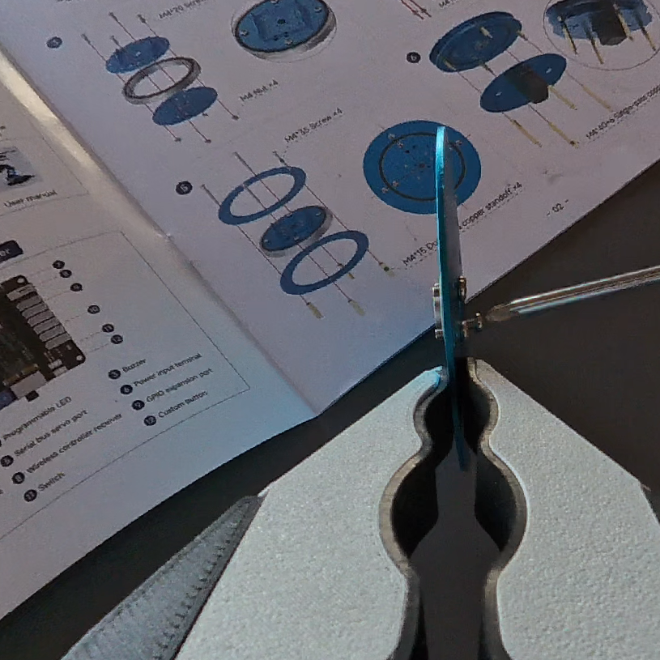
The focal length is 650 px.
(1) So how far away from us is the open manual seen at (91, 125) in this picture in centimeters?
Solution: 25 cm.
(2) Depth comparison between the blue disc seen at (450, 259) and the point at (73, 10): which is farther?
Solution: The point at (73, 10).
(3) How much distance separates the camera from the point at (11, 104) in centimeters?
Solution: 25 cm.
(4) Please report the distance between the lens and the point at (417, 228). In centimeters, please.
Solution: 22 cm.
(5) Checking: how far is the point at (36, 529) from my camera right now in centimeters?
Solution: 17 cm.
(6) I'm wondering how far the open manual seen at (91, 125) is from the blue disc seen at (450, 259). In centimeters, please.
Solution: 17 cm.
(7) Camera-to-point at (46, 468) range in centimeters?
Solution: 18 cm.
